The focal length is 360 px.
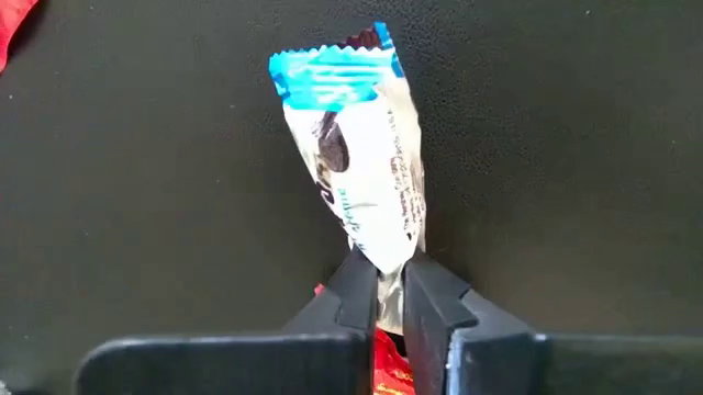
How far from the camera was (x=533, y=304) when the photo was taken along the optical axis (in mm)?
113

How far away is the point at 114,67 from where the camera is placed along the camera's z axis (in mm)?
102

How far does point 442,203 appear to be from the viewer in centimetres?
10.4

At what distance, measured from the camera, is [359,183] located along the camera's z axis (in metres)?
0.076

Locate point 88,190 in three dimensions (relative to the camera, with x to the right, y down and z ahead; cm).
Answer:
(-9.5, -0.2, 12.3)

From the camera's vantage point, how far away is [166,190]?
0.118 meters

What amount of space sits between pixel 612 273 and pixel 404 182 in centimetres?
7.5

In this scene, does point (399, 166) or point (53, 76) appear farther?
point (53, 76)

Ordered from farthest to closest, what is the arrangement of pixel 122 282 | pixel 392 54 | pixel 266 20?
1. pixel 122 282
2. pixel 266 20
3. pixel 392 54

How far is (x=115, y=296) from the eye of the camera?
0.472ft

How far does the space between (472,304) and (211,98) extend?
88 mm

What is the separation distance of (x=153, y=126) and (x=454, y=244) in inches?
3.90

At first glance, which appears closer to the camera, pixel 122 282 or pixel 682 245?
pixel 682 245

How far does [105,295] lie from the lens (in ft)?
0.474

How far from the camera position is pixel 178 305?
0.140m

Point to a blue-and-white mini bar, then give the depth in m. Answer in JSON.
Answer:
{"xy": [357, 165], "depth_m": 0.074}

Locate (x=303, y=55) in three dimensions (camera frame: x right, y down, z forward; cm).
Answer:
(-1.1, -2.8, 7.0)

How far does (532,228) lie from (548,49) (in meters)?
0.048
